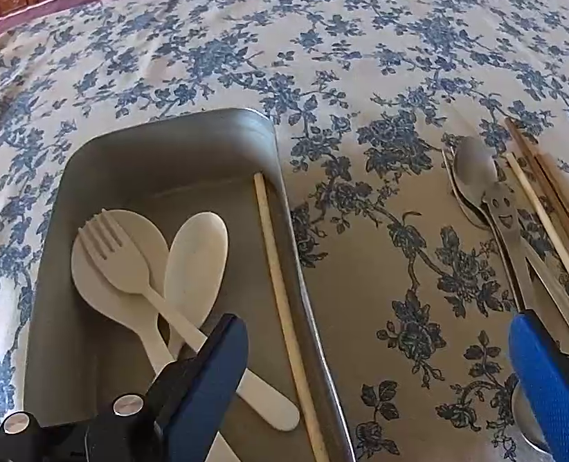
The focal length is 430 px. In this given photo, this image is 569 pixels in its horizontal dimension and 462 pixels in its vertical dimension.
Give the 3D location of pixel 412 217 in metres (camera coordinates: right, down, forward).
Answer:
(0.074, -0.008, 0.239)

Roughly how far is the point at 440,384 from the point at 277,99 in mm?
243

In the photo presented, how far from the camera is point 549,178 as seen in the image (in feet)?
0.81

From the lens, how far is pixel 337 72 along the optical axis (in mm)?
341

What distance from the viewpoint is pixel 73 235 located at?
0.691 feet

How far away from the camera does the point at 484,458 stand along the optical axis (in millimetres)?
151

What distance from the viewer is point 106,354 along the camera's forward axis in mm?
200

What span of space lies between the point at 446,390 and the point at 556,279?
0.305 feet

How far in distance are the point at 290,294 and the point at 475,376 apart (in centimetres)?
9.9

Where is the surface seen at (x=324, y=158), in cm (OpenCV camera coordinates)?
(2.6, -4.8, 27.7)

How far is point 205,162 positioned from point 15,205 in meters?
0.17

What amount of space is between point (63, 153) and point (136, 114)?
71 millimetres

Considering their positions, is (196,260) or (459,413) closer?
(459,413)

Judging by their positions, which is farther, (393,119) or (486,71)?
(486,71)

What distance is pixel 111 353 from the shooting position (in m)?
0.20

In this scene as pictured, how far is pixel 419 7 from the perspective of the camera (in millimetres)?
434

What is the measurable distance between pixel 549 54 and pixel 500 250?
0.28m

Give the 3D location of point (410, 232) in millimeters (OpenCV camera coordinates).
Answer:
(71, 1, 233)

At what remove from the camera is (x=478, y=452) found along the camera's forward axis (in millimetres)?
153

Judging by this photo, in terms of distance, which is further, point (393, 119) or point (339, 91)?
point (339, 91)

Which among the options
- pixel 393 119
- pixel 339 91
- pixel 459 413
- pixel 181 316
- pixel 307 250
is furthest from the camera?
pixel 339 91

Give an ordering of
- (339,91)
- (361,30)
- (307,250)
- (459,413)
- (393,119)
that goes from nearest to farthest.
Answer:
(459,413), (307,250), (393,119), (339,91), (361,30)

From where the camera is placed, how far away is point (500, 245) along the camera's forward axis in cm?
21.8
